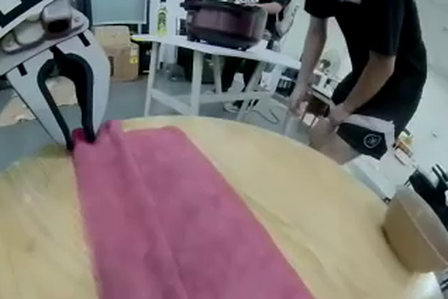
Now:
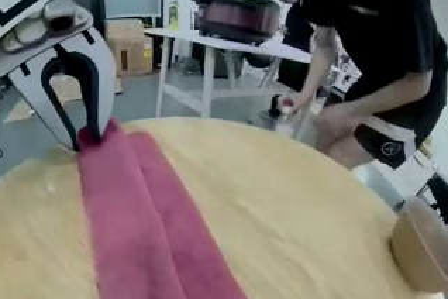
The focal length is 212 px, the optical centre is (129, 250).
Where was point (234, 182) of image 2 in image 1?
[235, 174]
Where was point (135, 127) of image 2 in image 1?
[133, 126]
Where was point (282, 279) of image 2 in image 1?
[292, 264]
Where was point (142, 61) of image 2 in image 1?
[129, 67]
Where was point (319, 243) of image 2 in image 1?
[320, 230]
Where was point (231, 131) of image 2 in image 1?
[227, 128]
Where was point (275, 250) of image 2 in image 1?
[282, 237]
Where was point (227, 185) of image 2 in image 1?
[229, 177]
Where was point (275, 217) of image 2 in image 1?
[278, 207]
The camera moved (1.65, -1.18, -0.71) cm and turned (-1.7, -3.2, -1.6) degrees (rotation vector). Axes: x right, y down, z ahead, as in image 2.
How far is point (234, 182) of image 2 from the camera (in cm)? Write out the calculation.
Match in image 1: (235, 174)
Lens distortion: too large to triangulate
Estimated depth ≈ 19.9 cm
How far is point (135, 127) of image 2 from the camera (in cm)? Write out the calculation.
Match in image 1: (133, 126)
Lens distortion: too large to triangulate
Estimated depth ≈ 26.6 cm
